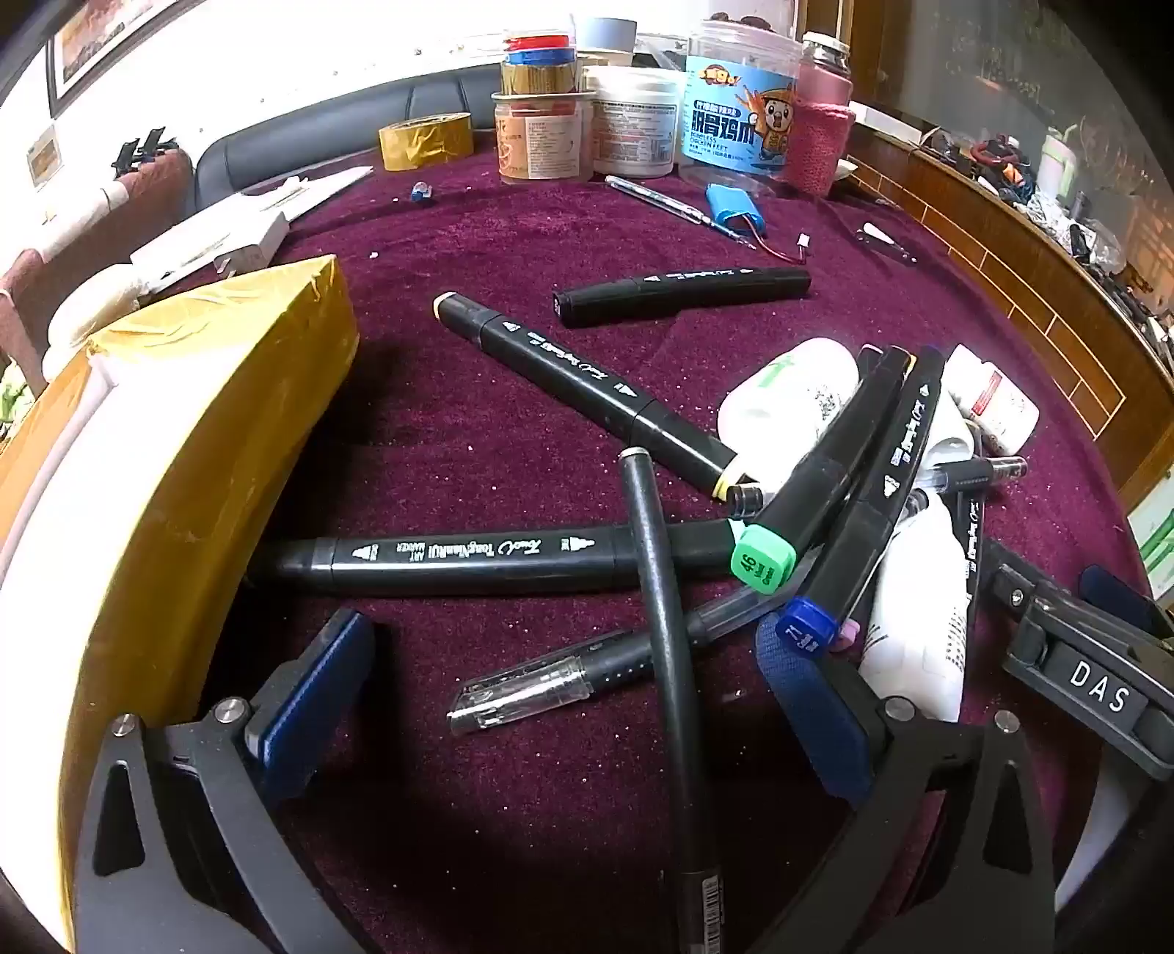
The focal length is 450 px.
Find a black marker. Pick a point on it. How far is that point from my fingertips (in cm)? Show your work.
Where the fingertips would meet: pixel (563, 601), depth ≈ 13.1 cm
Black marker: pixel (605, 398), depth ≈ 14.0 cm
Forward = object depth - fingertip depth = 14.0 - 13.1 = 0.9 cm
Right of the fingertips ≈ 1.3 cm
Down from the fingertips ≈ -6.1 cm
Distance = sqrt(forward^2 + right^2 + down^2) = sqrt(0.9^2 + 1.3^2 + (-6.1)^2) = 6.3 cm
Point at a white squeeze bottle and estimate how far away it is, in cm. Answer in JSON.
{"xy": [915, 647], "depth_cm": 7.8}
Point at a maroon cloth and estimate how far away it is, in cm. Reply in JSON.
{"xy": [527, 836], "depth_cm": 7.9}
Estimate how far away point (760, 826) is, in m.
0.077
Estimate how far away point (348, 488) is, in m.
0.135
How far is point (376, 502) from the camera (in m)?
0.132
